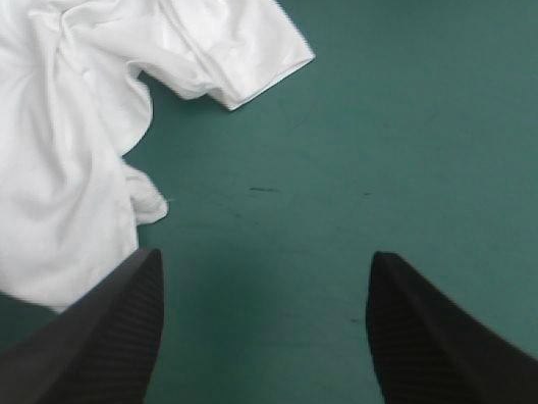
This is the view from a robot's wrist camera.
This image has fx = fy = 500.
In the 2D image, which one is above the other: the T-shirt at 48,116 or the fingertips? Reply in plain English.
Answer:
In the 2D image, the T-shirt at 48,116 is above the fingertips.
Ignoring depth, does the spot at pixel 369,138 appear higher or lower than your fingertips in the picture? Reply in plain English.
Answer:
In the picture, the spot at pixel 369,138 appears higher than the fingertips.
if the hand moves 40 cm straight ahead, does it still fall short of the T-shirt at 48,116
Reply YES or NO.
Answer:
NO
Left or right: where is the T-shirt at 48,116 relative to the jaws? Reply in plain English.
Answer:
To center on the T-shirt at 48,116, the arm must translate left.
